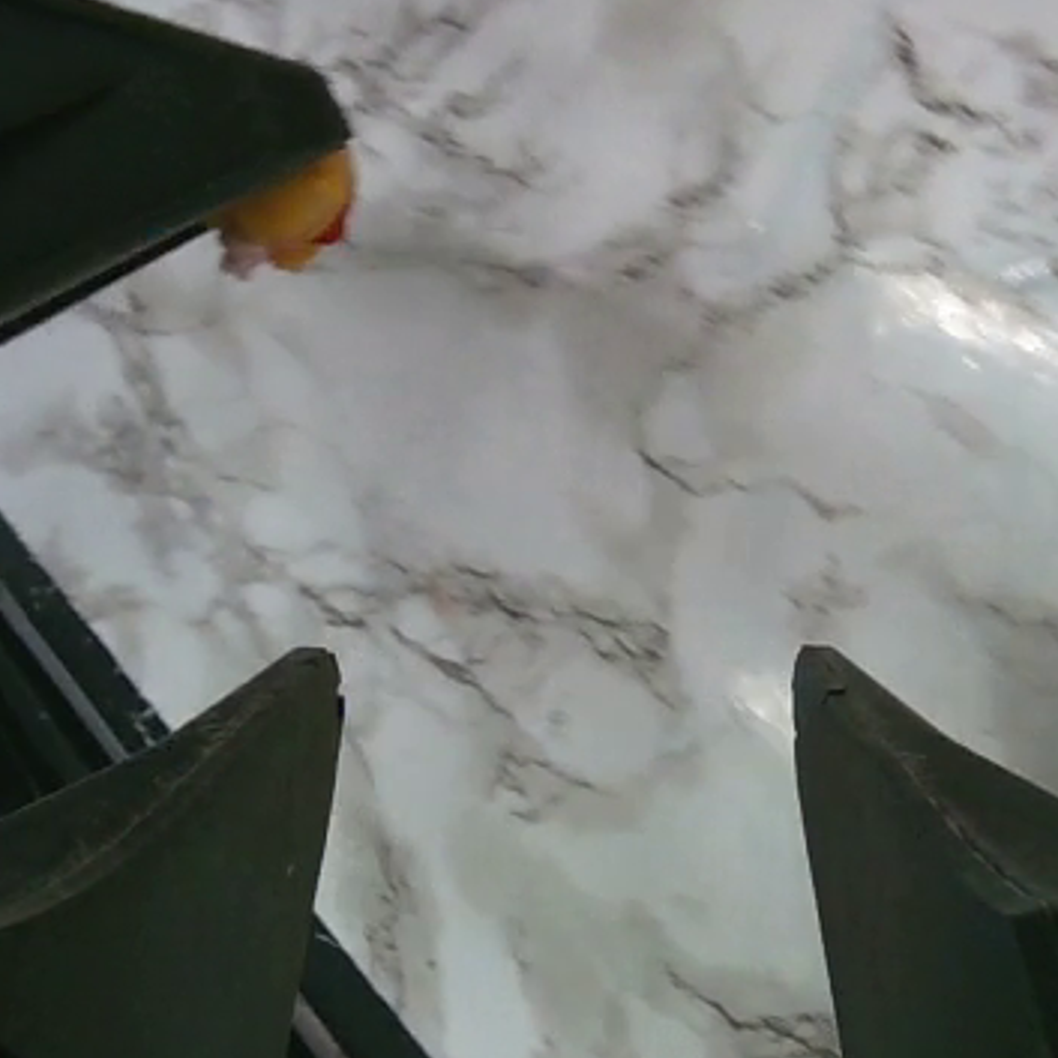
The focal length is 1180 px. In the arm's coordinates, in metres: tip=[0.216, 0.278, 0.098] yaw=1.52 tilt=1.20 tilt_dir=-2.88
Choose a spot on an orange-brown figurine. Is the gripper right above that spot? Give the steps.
Orange-brown figurine: at (286, 223)
Where the gripper would land: (874, 706)
Gap right in the image: about -0.063 m
Gap up in the image: about 0.084 m
Image right, in the arm's axes = (cos(yaw), sin(yaw)) = (cos(1.52), sin(1.52)) = (0.051, 0.999)
Image up, in the arm's axes = (-sin(yaw), cos(yaw)) = (-0.999, 0.051)
Move = gap right * image right + gap up * image up = -0.063 * (0.051, 0.999) + 0.084 * (-0.999, 0.051) = (-0.087, -0.059) m
Goal = tip + move = (0.216, 0.278) + (-0.087, -0.059) = (0.129, 0.219) m
Distance to move = sqrt((-0.087)^2 + (-0.059)^2) = 0.105 m
Lined up (within 0.02 m)? 0.105 >= 0.02, so no
